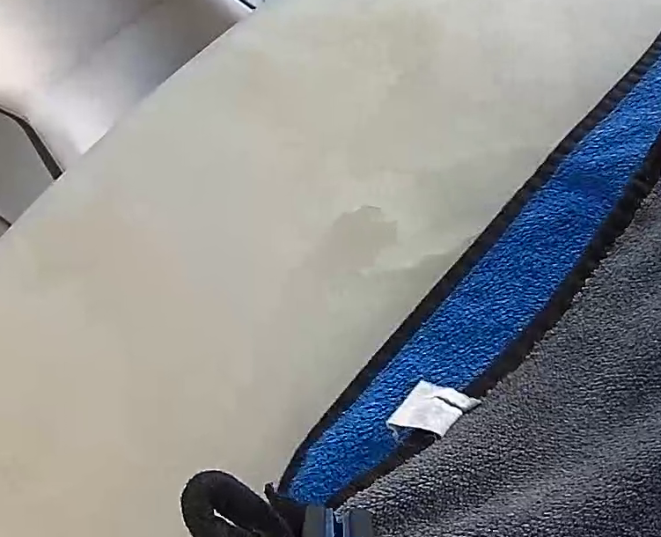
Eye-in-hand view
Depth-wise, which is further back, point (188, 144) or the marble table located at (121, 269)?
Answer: point (188, 144)
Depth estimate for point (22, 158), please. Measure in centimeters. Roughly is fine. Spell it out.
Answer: ninety-five centimetres
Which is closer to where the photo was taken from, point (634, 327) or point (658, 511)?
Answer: point (658, 511)
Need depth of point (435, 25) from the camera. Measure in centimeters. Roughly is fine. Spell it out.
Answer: thirty-eight centimetres
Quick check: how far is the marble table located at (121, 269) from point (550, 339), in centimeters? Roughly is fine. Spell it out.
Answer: twenty-two centimetres
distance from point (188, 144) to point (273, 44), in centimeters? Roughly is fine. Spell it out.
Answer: ten centimetres
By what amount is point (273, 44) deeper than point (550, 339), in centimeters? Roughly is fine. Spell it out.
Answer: twenty-two centimetres
